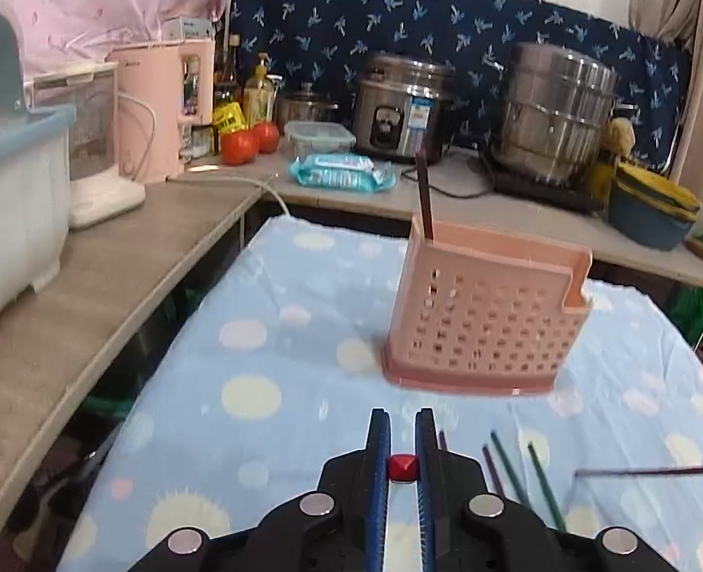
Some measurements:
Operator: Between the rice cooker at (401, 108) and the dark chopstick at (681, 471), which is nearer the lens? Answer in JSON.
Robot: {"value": "dark chopstick"}
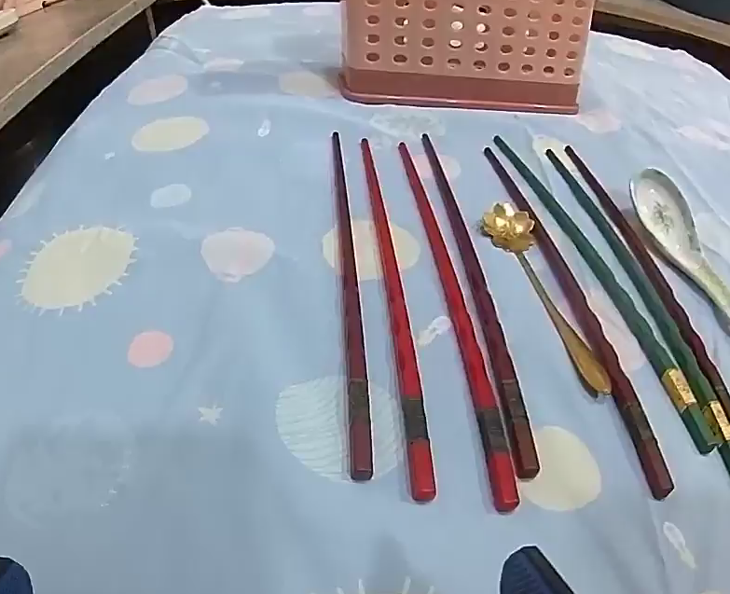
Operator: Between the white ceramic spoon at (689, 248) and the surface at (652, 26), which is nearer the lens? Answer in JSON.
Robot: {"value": "white ceramic spoon at (689, 248)"}
